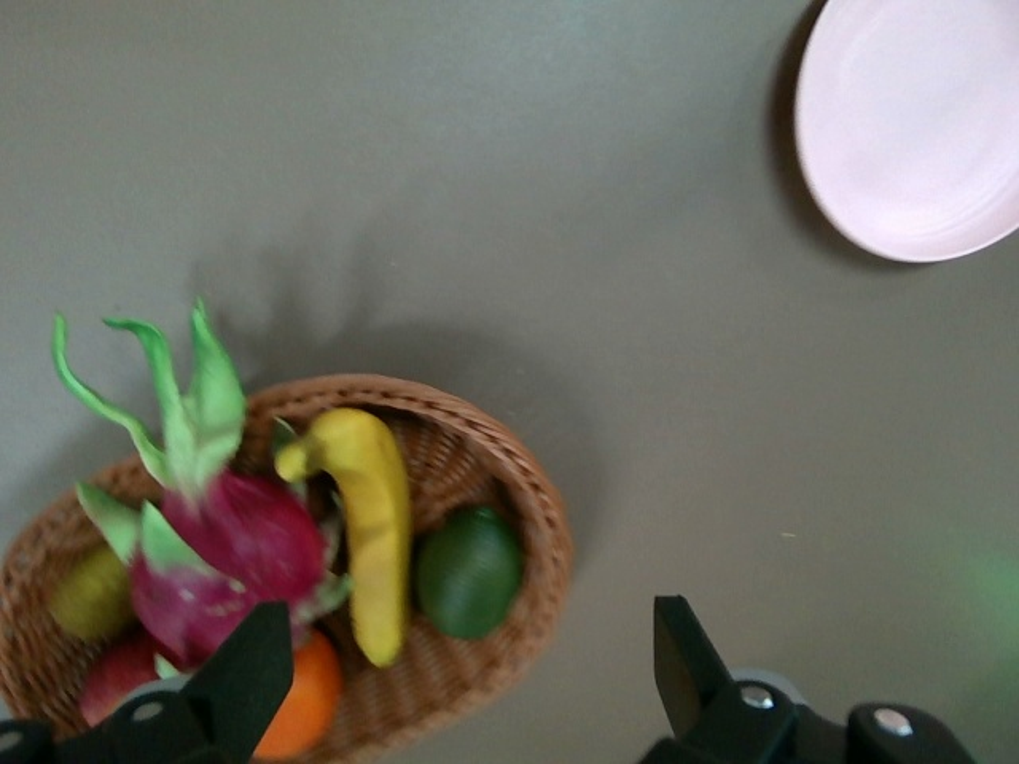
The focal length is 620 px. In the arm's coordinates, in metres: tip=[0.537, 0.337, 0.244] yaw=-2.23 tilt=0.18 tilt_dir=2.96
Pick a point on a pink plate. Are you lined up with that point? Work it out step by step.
Pink plate: pixel (908, 91)
Spot straight below the gripper: (461, 405)
Gap right in the picture ≈ 0.279 m
Gap up in the picture ≈ 0.168 m
Picture right, in the arm's axes = (cos(yaw), sin(yaw)) = (cos(-2.23), sin(-2.23)) = (-0.612, -0.790)
Picture up, in the arm's axes = (-sin(yaw), cos(yaw)) = (0.790, -0.612)
Move = gap right * picture right + gap up * picture up = 0.279 * (-0.612, -0.790) + 0.168 * (0.790, -0.612) = (-0.038, -0.323) m
Goal = tip + move = (0.537, 0.337) + (-0.038, -0.323) = (0.499, 0.014) m
Length of the move = sqrt((-0.038)^2 + (-0.323)^2) = 0.325 m
Lined up (within 0.02 m)? 0.325 >= 0.02, so no
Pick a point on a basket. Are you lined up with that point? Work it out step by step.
Basket: pixel (465, 460)
Spot straight below the gripper: (461, 405)
Gap right in the picture ≈ 0.002 m
Gap up in the picture ≈ -0.054 m
Picture right, in the arm's axes = (cos(yaw), sin(yaw)) = (cos(-2.23), sin(-2.23)) = (-0.612, -0.790)
Picture up, in the arm's axes = (-sin(yaw), cos(yaw)) = (0.790, -0.612)
Move = gap right * picture right + gap up * picture up = 0.002 * (-0.612, -0.790) + (-0.054) * (0.790, -0.612) = (-0.044, 0.031) m
Goal = tip + move = (0.537, 0.337) + (-0.044, 0.031) = (0.493, 0.368) m
Length of the move = sqrt((-0.044)^2 + 0.031^2) = 0.054 m
Lined up (within 0.02 m)? 0.054 >= 0.02, so no
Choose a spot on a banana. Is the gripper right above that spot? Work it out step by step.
Banana: pixel (347, 444)
Spot straight below the gripper: (461, 405)
Gap right in the picture ≈ -0.058 m
Gap up in the picture ≈ -0.012 m
Picture right, in the arm's axes = (cos(yaw), sin(yaw)) = (cos(-2.23), sin(-2.23)) = (-0.612, -0.790)
Picture up, in the arm's axes = (-sin(yaw), cos(yaw)) = (0.790, -0.612)
Move = gap right * picture right + gap up * picture up = -0.058 * (-0.612, -0.790) + (-0.012) * (0.790, -0.612) = (0.026, 0.053) m
Goal = tip + move = (0.537, 0.337) + (0.026, 0.053) = (0.563, 0.390) m
Length of the move = sqrt(0.026^2 + 0.053^2) = 0.059 m
Lined up (within 0.02 m)? 0.059 >= 0.02, so no
